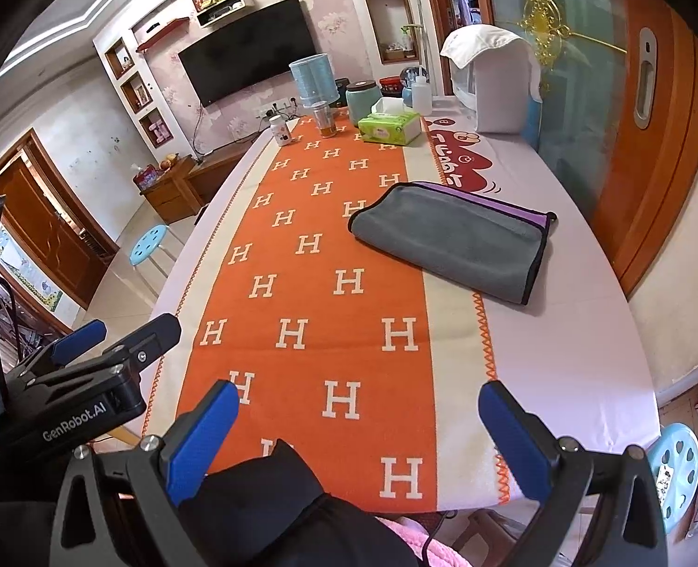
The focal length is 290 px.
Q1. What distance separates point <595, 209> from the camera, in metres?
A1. About 0.384 metres from the camera.

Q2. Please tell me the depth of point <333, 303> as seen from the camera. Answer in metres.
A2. 0.401 metres from the camera.

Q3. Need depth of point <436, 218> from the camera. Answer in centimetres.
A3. Roughly 44.0 centimetres.

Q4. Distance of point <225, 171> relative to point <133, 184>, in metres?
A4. Around 1.823 metres.

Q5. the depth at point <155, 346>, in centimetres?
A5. 11.9 centimetres or so.

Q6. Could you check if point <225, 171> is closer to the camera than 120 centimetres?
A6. No

